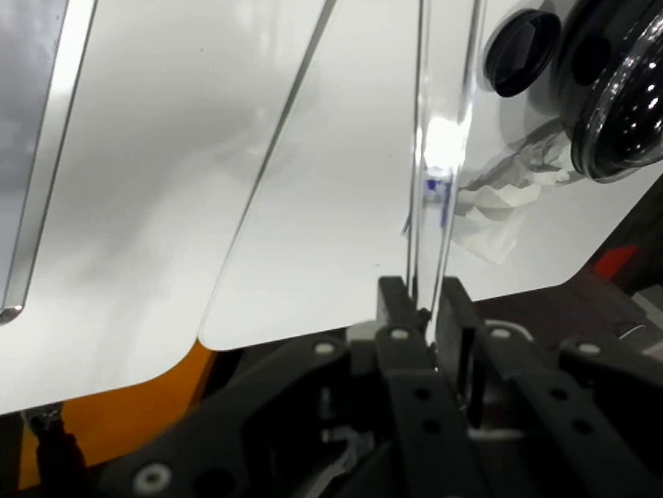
distance from the surface at (280,85) to the surface at (106,284): 20 cm.
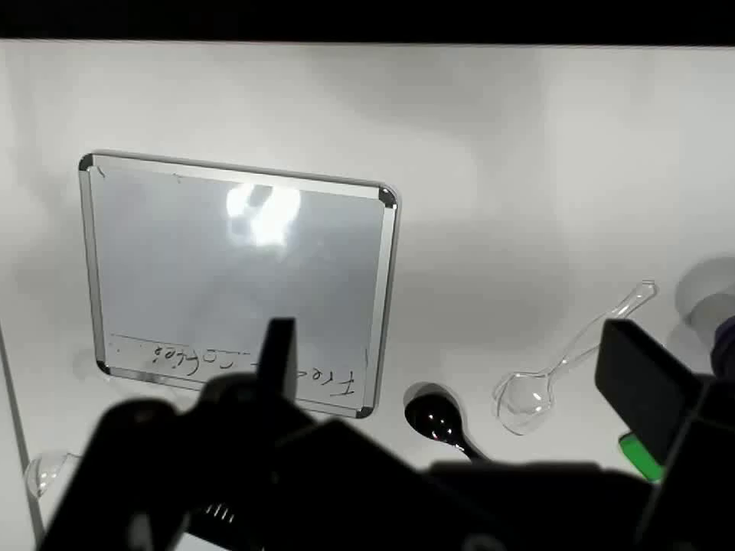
distance from the surface at (528,357) to the surface at (666,300): 14 cm.
